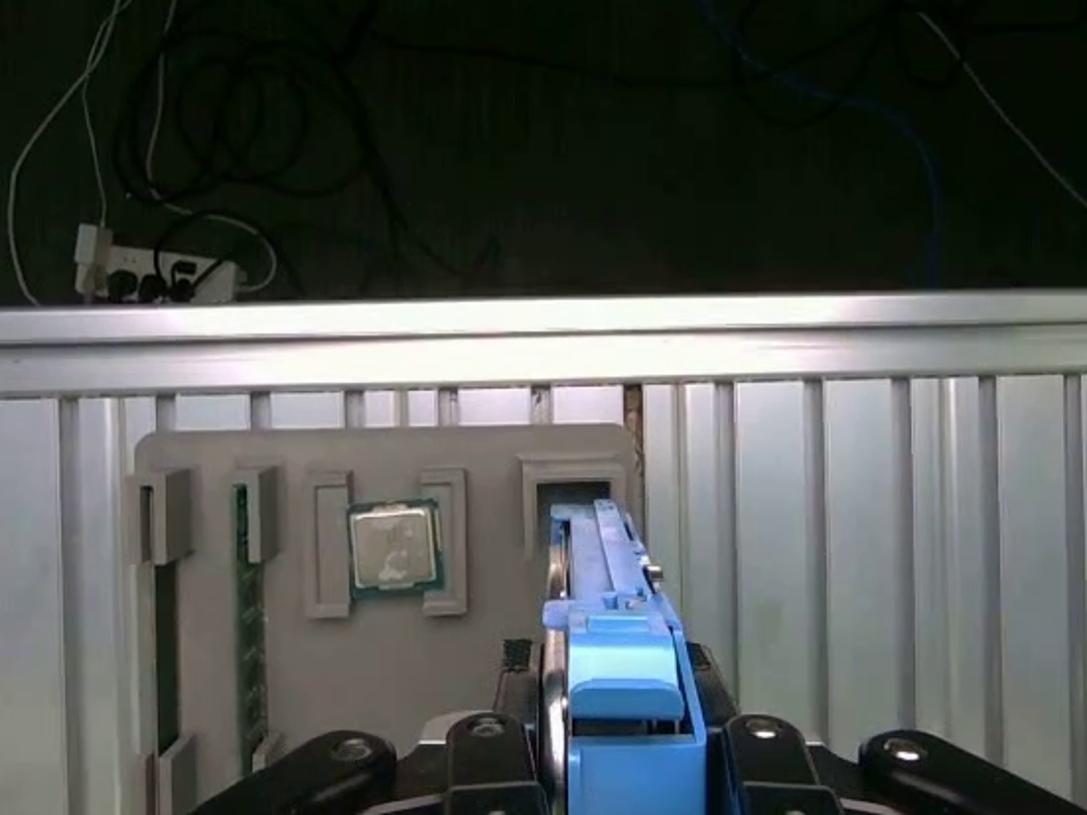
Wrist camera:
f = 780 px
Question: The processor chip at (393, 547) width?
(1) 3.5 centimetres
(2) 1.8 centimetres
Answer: (1)

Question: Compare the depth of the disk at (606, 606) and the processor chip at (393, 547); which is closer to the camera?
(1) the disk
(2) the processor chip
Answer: (1)

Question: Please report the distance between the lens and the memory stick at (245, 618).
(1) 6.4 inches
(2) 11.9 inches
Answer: (2)

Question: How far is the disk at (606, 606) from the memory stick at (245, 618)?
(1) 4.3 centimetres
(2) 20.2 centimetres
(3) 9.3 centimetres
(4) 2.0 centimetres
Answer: (2)

